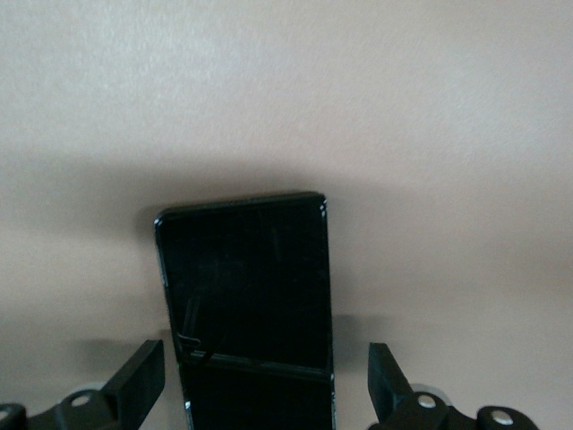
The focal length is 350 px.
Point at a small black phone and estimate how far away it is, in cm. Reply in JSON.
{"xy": [243, 263], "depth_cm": 14.5}
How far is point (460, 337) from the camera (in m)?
0.200
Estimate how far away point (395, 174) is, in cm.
16.2
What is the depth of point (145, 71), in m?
0.126
